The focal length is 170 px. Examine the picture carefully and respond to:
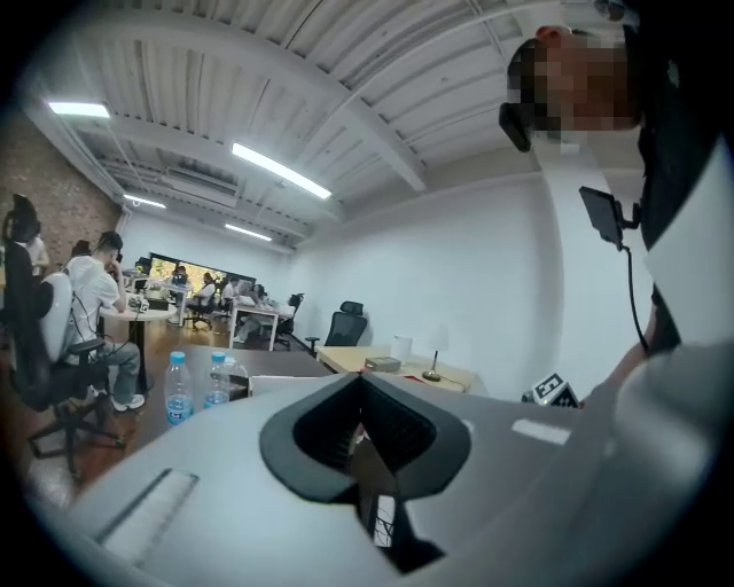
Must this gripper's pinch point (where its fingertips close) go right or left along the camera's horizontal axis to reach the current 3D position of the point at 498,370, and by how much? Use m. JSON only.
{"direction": "right", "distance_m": 1.072}

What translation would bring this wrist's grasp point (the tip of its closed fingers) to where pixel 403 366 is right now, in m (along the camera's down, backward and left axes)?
(0.515, -1.106, -0.305)

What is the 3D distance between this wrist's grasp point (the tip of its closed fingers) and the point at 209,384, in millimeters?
418

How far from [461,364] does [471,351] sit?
0.143 metres

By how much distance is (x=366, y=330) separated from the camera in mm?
2217

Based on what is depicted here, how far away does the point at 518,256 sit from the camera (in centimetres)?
111.6

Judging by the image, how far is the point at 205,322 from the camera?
2979 millimetres

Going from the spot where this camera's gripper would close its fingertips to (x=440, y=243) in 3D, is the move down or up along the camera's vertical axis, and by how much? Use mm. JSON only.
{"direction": "up", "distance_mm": 537}

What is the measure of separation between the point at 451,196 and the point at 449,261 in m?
0.763

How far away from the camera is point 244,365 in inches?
27.08

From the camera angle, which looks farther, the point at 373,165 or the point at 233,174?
the point at 233,174

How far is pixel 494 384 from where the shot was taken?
107.7 cm

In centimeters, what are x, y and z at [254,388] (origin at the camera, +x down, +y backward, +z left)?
(27.6, -40.6, 30.1)

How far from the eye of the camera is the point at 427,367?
124.4cm

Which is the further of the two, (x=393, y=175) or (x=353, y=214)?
(x=353, y=214)

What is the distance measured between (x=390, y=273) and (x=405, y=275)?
0.222m

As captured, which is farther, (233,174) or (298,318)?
(298,318)

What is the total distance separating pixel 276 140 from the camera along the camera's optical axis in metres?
1.620

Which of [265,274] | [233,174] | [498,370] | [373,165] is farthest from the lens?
[265,274]

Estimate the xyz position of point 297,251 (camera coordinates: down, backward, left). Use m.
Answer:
(-1.037, -4.435, 1.696)

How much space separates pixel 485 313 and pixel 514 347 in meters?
0.358

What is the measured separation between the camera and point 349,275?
105.26 inches

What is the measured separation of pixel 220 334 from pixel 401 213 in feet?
12.803

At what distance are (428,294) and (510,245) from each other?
2.879 feet

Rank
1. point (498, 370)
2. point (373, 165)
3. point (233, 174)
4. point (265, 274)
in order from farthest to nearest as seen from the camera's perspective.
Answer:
point (265, 274) > point (233, 174) > point (373, 165) > point (498, 370)

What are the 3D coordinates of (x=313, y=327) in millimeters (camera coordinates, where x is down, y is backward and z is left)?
(704, -3195, 901)

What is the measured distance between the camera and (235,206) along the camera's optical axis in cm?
298.6
